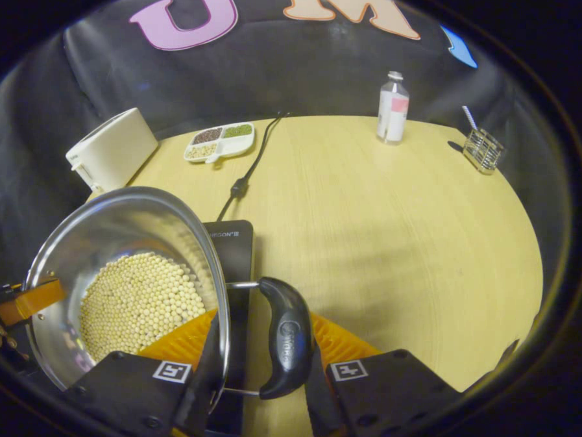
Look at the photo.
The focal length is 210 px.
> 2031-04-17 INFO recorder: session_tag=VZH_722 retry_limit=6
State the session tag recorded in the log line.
The session tag is VZH_722.
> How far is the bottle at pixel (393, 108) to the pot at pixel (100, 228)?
517 mm.
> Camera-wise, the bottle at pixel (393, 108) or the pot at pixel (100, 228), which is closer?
The pot.
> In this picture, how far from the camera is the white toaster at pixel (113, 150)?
283 mm.
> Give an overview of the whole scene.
A light wood table stands in front of a dark backdrop with large colourful letters on it. A metal pot of pale beans is in the foreground by a black cooktop, with gripper fingers near its handle. Farther back are a white toaster, a divided tray of beans, a clear bottle and a small wire basket.
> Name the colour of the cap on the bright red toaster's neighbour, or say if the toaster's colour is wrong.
The toaster is white, not red.
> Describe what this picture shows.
A gripper is at the handle of a metal pot holding pale round beans, on a light wooden table with a few other items.
